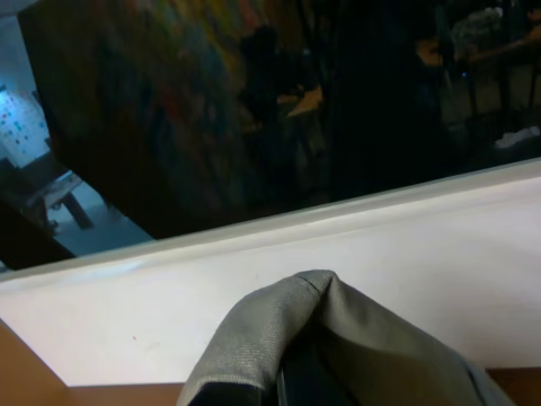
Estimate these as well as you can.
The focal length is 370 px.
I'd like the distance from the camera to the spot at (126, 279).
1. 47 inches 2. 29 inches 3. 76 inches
2. 29 inches

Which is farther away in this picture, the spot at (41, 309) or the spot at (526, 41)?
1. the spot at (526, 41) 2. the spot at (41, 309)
2. the spot at (41, 309)

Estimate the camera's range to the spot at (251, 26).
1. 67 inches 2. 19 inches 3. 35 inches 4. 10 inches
2. 19 inches

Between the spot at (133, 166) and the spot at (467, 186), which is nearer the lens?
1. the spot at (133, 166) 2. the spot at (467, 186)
2. the spot at (467, 186)

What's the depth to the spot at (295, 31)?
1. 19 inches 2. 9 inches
1. 19 inches

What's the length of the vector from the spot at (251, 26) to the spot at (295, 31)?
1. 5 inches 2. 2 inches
2. 2 inches

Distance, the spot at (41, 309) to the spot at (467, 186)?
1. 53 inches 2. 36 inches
2. 36 inches

